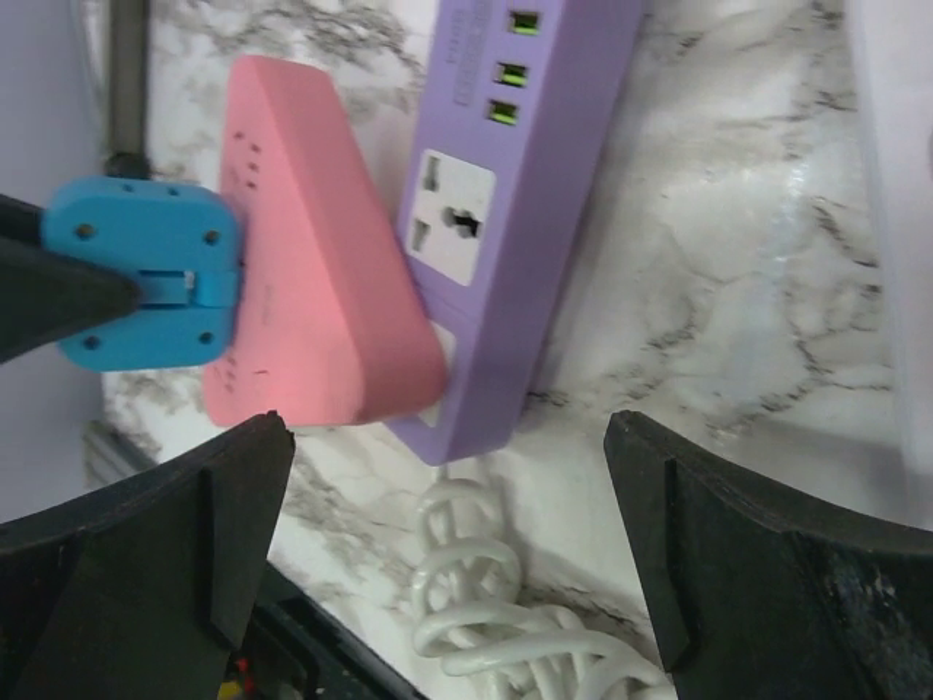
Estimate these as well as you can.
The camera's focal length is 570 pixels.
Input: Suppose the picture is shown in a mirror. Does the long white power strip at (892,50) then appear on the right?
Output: no
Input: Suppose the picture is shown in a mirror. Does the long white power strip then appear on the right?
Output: no
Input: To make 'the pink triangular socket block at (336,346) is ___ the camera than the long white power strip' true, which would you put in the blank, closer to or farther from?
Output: farther from
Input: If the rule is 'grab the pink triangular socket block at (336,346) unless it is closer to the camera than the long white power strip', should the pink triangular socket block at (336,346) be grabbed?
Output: yes
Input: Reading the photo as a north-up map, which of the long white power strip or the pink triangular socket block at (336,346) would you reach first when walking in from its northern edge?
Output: the long white power strip
